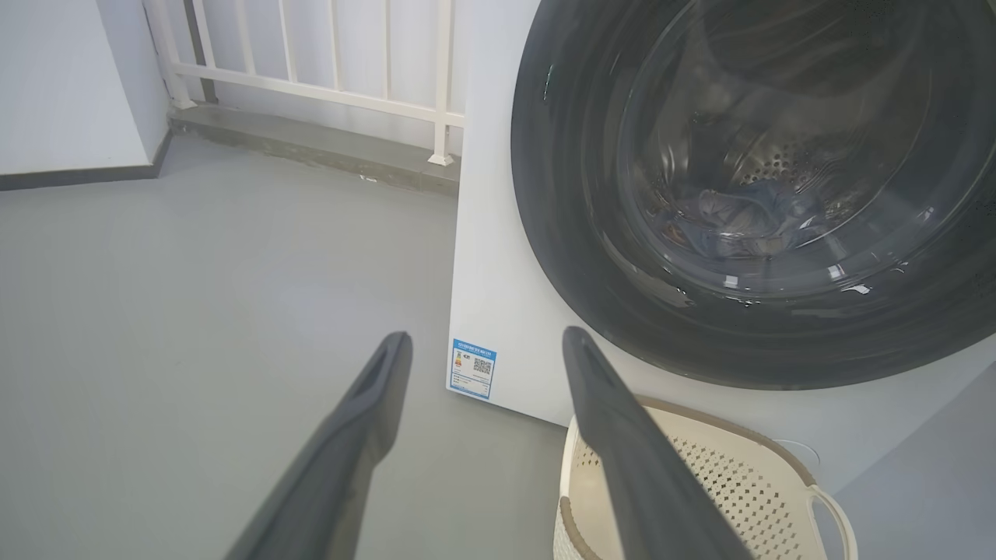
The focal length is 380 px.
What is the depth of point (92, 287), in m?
0.735
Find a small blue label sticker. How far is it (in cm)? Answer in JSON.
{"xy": [473, 367], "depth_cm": 57.5}
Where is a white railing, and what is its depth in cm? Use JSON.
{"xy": [313, 92], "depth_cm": 123.3}
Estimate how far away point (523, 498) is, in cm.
51.2
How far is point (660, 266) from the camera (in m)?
0.405
